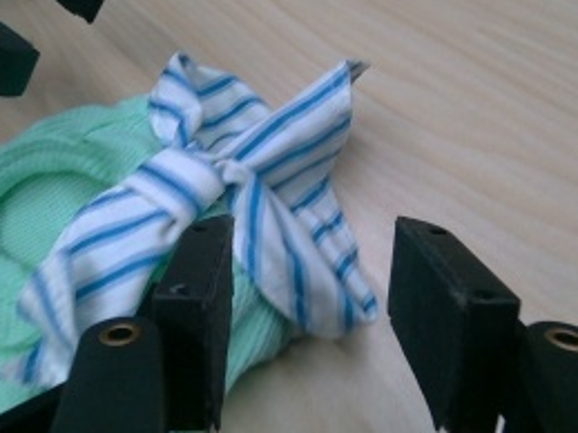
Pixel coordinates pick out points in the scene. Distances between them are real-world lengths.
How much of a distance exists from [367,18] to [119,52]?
12.6 cm

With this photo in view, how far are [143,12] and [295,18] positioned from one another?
0.274ft

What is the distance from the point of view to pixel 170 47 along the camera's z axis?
0.242 m

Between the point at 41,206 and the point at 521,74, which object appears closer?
the point at 41,206

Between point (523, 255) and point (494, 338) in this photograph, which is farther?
point (523, 255)

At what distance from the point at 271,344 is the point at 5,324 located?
92 mm

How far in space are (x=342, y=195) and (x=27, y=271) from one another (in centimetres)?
12.0

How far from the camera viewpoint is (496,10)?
24.0 cm

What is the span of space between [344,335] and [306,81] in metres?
0.119

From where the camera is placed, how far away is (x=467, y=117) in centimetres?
20.4

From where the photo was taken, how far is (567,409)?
5.7cm

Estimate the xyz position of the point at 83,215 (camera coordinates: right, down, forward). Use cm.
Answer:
(-6.0, 0.0, 14.0)

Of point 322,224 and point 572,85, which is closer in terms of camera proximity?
point 322,224

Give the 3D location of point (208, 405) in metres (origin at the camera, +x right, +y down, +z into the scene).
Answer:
(-0.012, 0.028, 0.072)

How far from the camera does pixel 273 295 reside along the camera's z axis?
137 millimetres

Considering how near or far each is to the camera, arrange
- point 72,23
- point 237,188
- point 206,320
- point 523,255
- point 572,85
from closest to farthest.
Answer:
point 206,320 < point 237,188 < point 523,255 < point 572,85 < point 72,23

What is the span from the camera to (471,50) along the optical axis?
0.226 m

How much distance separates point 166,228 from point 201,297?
0.067m

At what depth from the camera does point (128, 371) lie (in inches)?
2.35

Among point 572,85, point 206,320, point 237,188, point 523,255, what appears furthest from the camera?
point 572,85

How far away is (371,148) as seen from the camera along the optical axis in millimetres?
199

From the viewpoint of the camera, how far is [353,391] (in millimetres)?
149

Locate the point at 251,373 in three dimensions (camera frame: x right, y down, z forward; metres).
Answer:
(-0.012, 0.050, 0.154)
